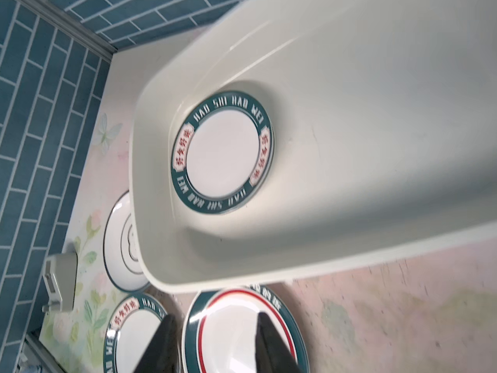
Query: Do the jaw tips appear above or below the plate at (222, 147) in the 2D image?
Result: below
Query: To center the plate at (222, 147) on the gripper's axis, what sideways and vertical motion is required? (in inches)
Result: right: 0.9 in, down: 2.3 in
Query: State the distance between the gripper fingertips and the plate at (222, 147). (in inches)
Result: 12.7 in
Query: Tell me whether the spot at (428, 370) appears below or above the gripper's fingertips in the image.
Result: below
